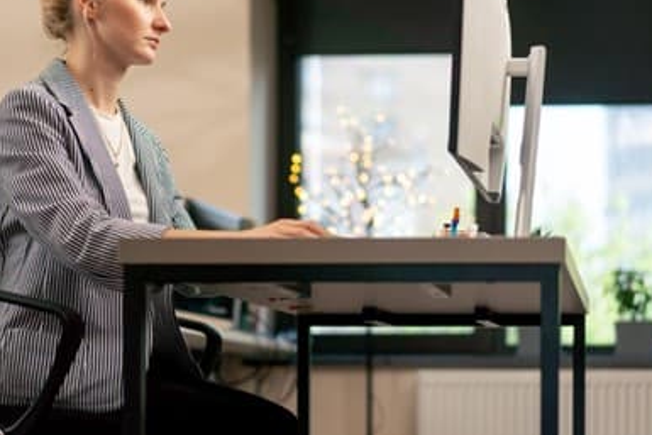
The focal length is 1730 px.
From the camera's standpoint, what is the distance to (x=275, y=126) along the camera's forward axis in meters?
7.02

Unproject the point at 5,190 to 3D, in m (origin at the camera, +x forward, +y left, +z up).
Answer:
(2.58, 0.48, 0.04)

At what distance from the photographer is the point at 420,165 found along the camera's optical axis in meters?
6.93

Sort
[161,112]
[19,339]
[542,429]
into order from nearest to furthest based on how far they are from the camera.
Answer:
[542,429] → [19,339] → [161,112]

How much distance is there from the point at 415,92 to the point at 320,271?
4.98m

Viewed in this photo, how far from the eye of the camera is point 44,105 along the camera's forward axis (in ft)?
8.72

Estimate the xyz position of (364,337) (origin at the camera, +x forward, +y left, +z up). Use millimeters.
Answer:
(6909, -155, -480)

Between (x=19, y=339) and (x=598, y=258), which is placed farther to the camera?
(x=598, y=258)

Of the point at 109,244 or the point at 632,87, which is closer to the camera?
the point at 109,244

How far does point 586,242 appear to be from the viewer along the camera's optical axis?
22.6 feet

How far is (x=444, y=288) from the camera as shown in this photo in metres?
2.34

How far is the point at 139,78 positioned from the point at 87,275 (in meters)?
4.18

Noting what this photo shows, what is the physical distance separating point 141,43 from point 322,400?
13.1 feet

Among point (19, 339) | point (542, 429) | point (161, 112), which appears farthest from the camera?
point (161, 112)

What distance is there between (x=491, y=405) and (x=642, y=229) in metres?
0.95

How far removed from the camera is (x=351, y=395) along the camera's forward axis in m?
6.73

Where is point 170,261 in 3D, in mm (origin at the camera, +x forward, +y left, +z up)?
(2095, 189, -53)

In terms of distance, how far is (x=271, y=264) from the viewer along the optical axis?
2065 millimetres

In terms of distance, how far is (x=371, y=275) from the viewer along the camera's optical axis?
80.9 inches

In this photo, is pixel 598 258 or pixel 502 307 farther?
pixel 598 258

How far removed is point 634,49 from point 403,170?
104 centimetres

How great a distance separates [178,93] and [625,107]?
1831mm

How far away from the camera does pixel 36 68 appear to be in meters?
6.54
